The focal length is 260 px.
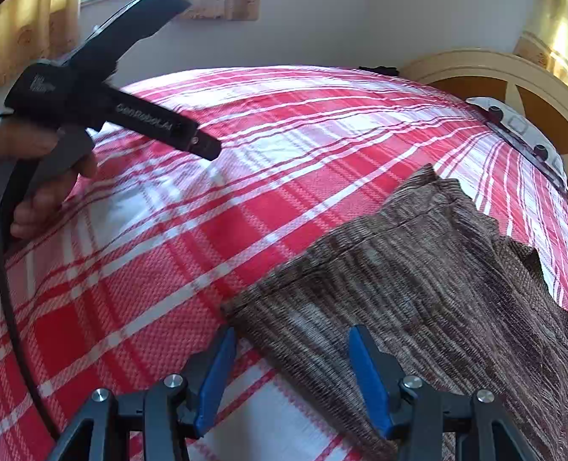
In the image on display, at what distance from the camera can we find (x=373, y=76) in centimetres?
74.9

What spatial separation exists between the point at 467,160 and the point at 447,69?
1.32 meters

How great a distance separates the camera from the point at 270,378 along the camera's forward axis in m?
0.10

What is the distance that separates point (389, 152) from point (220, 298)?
0.875 feet

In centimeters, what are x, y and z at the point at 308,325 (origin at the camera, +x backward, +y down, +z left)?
(-12.3, 4.7, -1.2)

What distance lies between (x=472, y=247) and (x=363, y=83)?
0.59 metres

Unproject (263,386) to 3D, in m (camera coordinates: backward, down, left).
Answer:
(-0.100, 0.069, 0.010)

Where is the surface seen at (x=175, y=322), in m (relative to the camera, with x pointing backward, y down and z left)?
(-0.116, 0.044, 0.054)

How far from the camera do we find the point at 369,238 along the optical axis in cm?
15.2

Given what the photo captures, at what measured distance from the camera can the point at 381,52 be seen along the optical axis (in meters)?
1.41

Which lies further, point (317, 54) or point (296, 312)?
point (317, 54)

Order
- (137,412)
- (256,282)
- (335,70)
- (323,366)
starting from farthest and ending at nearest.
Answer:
(335,70), (256,282), (323,366), (137,412)

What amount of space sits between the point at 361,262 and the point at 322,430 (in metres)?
0.09

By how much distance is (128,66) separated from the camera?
2.774 feet

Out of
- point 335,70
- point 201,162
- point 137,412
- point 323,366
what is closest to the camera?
point 137,412

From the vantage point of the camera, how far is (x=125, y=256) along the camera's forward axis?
0.14 metres

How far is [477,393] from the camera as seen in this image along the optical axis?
0.179 feet

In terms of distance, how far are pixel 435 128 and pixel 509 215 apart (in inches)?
11.64

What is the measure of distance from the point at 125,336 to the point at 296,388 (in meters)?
0.09

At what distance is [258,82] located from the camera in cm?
40.6

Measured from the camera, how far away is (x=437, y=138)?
42.0 cm

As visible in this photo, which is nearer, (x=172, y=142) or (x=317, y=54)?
(x=172, y=142)

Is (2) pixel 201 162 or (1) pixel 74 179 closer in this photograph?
(1) pixel 74 179
